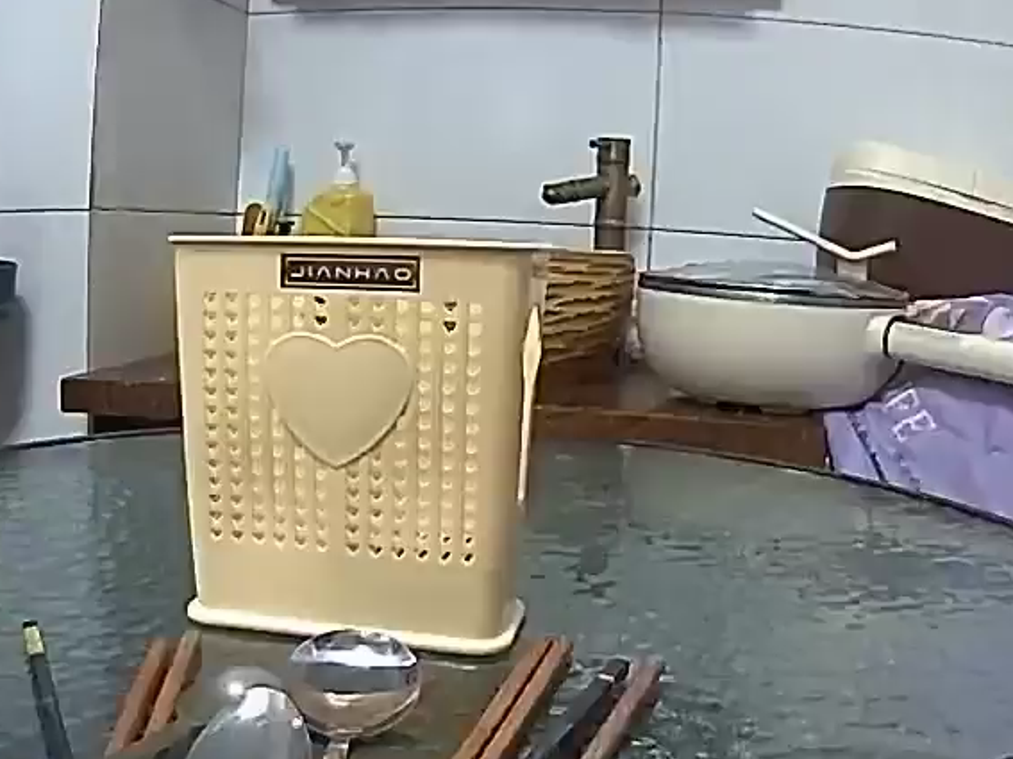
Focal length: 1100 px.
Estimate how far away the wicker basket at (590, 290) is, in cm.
119.1
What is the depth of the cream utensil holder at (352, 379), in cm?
43.2
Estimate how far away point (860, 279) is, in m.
1.105
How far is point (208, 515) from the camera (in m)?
0.428
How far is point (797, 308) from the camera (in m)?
0.993
